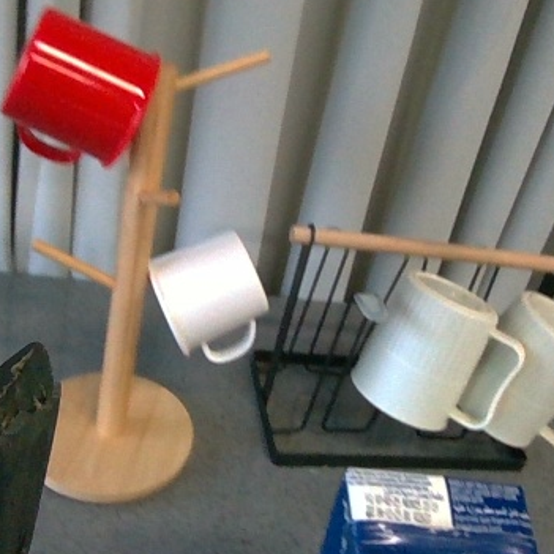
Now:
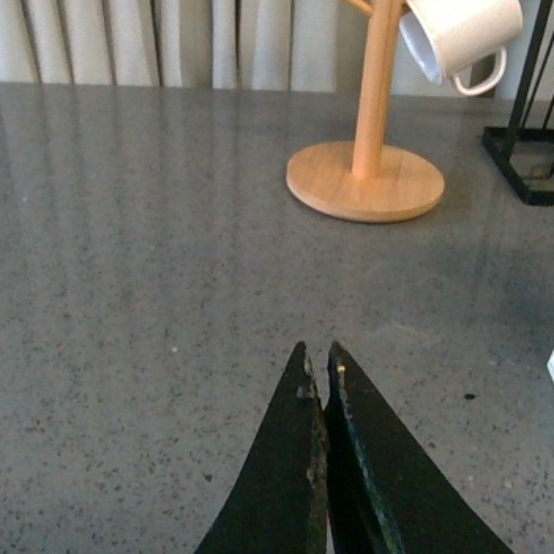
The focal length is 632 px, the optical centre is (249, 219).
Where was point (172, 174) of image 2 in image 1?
out of view
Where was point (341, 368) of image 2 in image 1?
on the gripper
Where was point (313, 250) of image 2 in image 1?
hidden
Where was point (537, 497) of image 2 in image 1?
out of view
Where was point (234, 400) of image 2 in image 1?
out of view
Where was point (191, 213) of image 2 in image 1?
out of view
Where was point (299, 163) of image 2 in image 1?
hidden
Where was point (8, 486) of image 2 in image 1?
out of view
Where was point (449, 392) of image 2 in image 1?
out of view
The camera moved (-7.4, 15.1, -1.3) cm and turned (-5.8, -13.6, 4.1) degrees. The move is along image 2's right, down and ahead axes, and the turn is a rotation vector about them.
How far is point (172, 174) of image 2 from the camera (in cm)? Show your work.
In image 1: out of view, so can't triangulate
Depth by eye ≈ 54.1 cm
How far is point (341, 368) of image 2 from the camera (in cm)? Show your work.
In image 1: it moves with the camera, so can't triangulate
Depth by eye ≈ 8.8 cm
